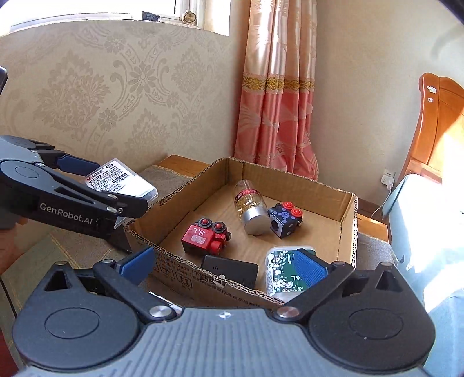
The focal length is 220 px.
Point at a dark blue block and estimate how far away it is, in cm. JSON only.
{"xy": [285, 220], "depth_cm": 31.4}
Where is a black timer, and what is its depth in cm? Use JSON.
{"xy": [230, 271], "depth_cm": 24.3}
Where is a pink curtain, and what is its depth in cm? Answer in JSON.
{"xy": [275, 115], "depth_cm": 83.3}
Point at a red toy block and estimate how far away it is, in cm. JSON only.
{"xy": [202, 236], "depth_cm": 27.6}
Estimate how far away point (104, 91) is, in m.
0.334
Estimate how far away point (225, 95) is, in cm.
75.2
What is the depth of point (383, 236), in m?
0.345
